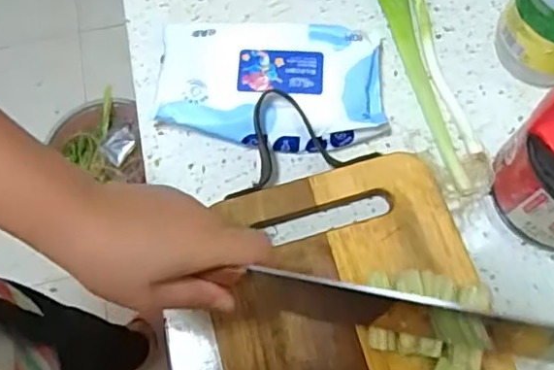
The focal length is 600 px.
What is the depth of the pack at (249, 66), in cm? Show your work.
Edges: (156, 91), (382, 91)
Physical size ≈ 20.2 cm
Size in pixels = 382 - 156 = 226 px
Distance from the camera = focal length · physical size / size in pixels = 600 · 20.2 / 226 = 53.6 cm
